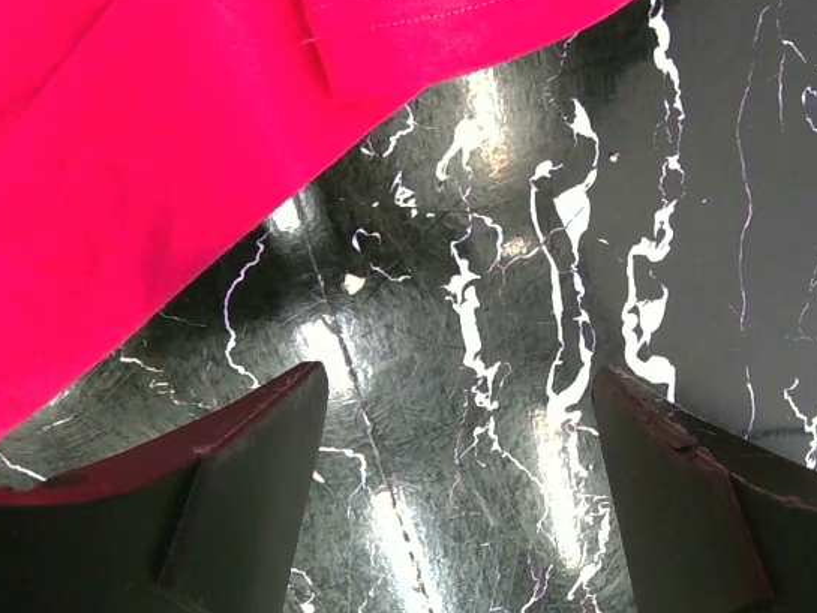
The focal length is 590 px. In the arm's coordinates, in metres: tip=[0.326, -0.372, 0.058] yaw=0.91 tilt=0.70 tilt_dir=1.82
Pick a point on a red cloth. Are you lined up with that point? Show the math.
Red cloth: at (173, 84)
Spot straight below the gripper: (397, 328)
Error right in the picture ≈ -0.055 m
Error up in the picture ≈ 0.071 m
Picture right, in the arm's axes = (cos(yaw), sin(yaw)) = (cos(0.91), sin(0.91)) = (0.614, 0.790)
Picture up, in the arm's axes = (-sin(yaw), cos(yaw)) = (-0.790, 0.614)
Move = error right * picture right + error up * picture up = -0.055 * (0.614, 0.790) + 0.071 * (-0.790, 0.614) = (-0.090, 0.000) m
Goal = tip + move = (0.326, -0.372) + (-0.090, 0.000) = (0.236, -0.372) m
Length of the move = sqrt((-0.090)^2 + 0.000^2) = 0.090 m
Lined up (within 0.02 m)? 0.090 >= 0.02, so no
